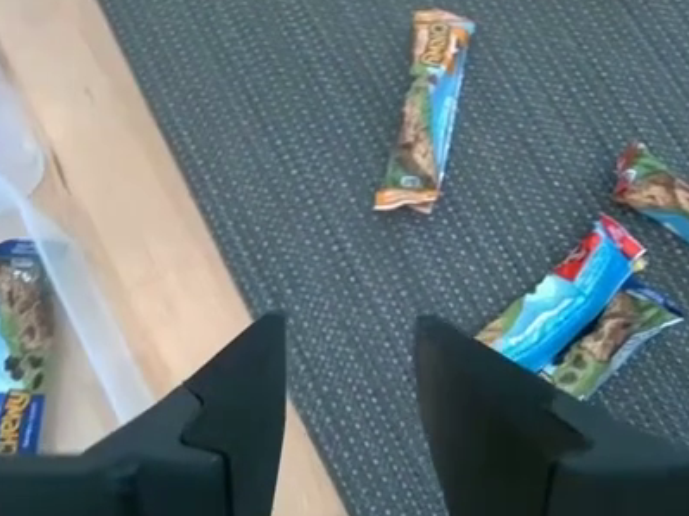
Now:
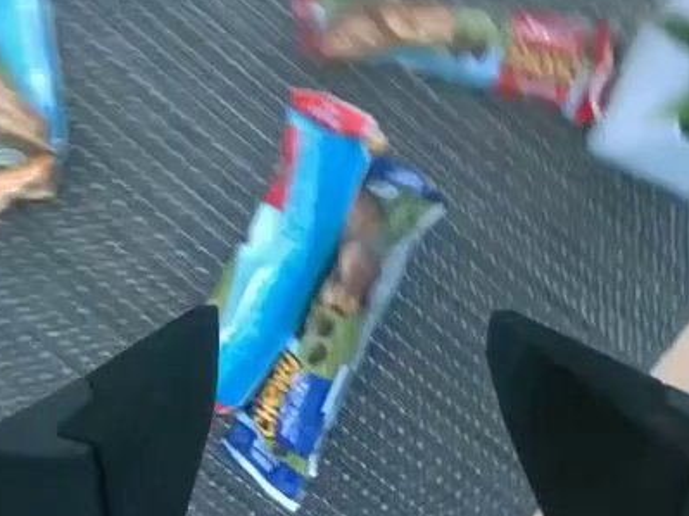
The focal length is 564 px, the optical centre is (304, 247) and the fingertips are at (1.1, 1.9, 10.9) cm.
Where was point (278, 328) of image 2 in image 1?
[544, 353]
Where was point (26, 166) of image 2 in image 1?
[418, 191]
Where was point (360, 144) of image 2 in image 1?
[630, 261]
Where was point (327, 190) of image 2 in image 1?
[602, 281]
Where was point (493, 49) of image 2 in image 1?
out of view
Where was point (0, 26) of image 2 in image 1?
[436, 111]
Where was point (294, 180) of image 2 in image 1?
[585, 265]
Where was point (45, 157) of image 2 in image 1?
[432, 191]
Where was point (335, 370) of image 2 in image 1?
[578, 393]
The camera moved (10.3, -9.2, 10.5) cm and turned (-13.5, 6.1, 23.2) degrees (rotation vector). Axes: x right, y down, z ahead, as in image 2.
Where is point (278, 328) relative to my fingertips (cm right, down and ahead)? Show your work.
In image 1: (544, 353)
Lens distortion: small
With the camera's turn undone = (544, 353) rotated by (13.5, -6.1, -23.2) degrees = (473, 133)
Disparity in x = 473 − 278 = 195 px
Pixels from centre = 473 − 304 = 169 px
Depth = (focal length × move right − pixels from centre × move ahead) ÷ disparity = (564 × 10.3 − 169 × 10.5) ÷ 195 = (5809.2 − 1774.5) ÷ 195 = 4034.7 ÷ 195 = 20.7 cm
Right of the camera = (x − centre x) × depth ÷ focal length = (278 − 304) × 20.7 ÷ 564 = -1.0 cm
Down from the camera = (y − centre y) × depth ÷ focal length = (328 − 247) × 20.7 ÷ 564 = 3.0 cm
From the fingertips = (right, down, depth) − fingertips = (-1.0, 3.0, 20.7) − (1.1, 1.9, 10.9) = (-2.1, 1.1, 9.8) cm
If I closed now, would that point be between the fingertips? no
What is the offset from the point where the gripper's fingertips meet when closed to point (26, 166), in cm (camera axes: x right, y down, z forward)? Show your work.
In image 1: (418, 191)
Lens distortion: small
With the camera's turn undone = (418, 191) rotated by (13.5, -6.1, -23.2) degrees = (303, 25)
Disparity in x = 303 − 26 = 277 px
Pixels from centre = 303 − 304 = -1 px
Depth = (focal length × move right − pixels from centre × move ahead) ÷ disparity = (564 × 10.3 − (-1) × 10.5) ÷ 277 = (5809.2 − (-10.5)) ÷ 277 = 5819.7 ÷ 277 = 21.0 cm
Right of the camera = (x − centre x) × depth ÷ focal length = (26 − 304) × 21.0 ÷ 564 = -10.4 cm
Down from the camera = (y − centre y) × depth ÷ focal length = (166 − 247) × 21.0 ÷ 564 = -3.0 cm
From the fingertips = (right, down, depth) − fingertips = (-10.4, -3.0, 21.0) − (1.1, 1.9, 10.9) = (-11.5, -4.9, 10.1) cm
If I closed now, would that point be between the fingertips? no
